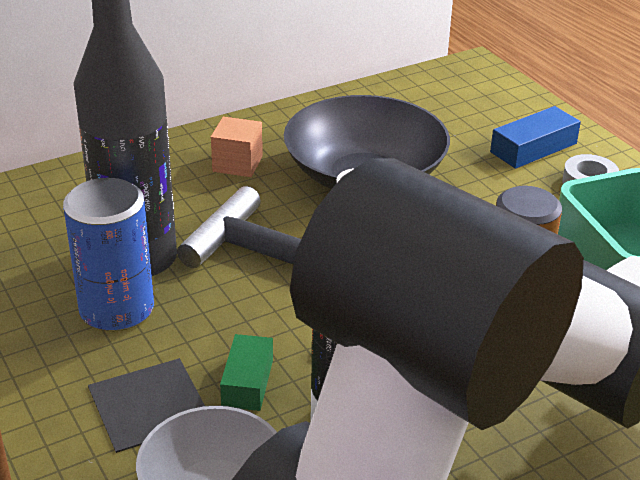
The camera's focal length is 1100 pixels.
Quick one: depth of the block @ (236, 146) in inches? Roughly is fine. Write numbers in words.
Forty-five inches

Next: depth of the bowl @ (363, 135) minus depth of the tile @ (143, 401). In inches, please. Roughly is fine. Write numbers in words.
Thirteen inches

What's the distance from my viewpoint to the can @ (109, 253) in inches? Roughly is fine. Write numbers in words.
Thirty-six inches

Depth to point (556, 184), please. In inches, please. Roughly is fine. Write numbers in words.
Forty-six inches

